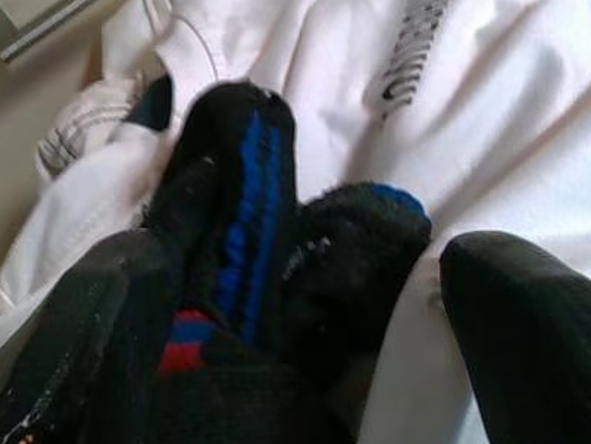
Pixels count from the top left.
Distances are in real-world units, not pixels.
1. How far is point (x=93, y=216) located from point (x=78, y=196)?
1 centimetre
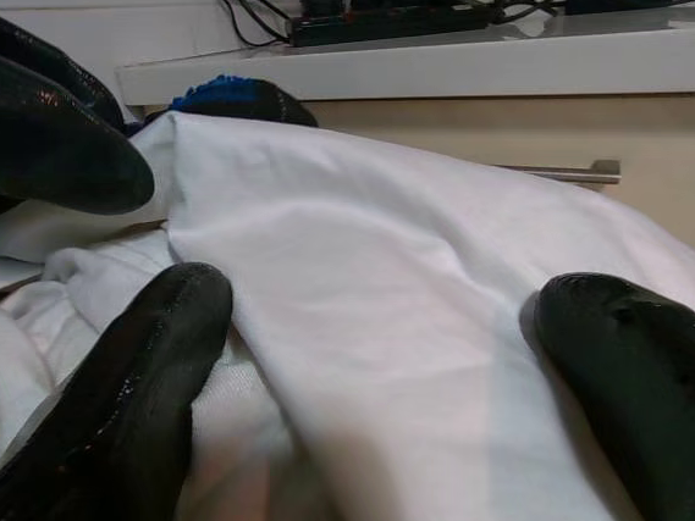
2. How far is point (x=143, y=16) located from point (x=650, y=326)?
56 centimetres
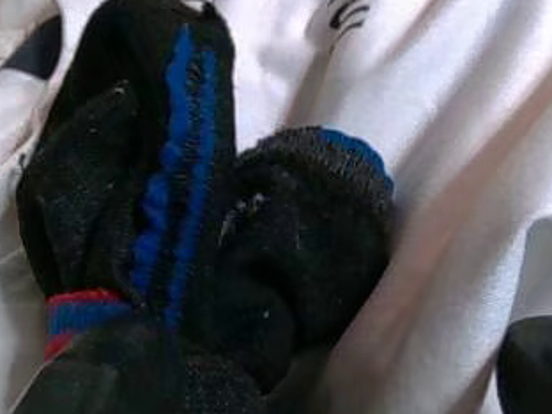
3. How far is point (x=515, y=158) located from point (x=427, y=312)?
3 centimetres
